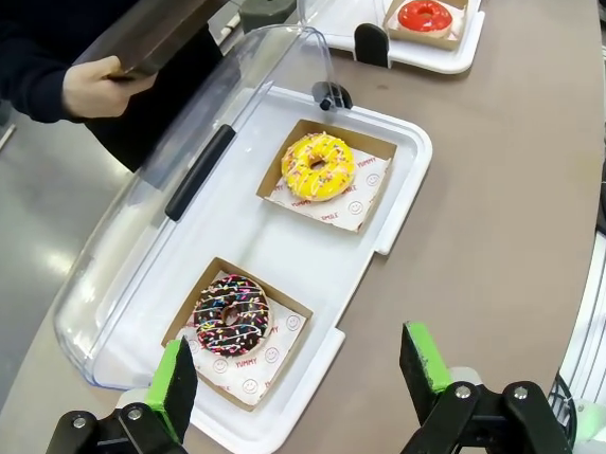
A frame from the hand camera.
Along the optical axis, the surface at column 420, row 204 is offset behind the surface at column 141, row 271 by 0.17 meters.
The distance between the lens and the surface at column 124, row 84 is 0.39 meters.
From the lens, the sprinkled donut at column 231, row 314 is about 0.41 meters away.
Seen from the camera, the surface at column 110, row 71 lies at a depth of 0.38 meters.
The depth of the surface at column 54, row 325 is 0.32 meters.
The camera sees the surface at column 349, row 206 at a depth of 0.47 meters.
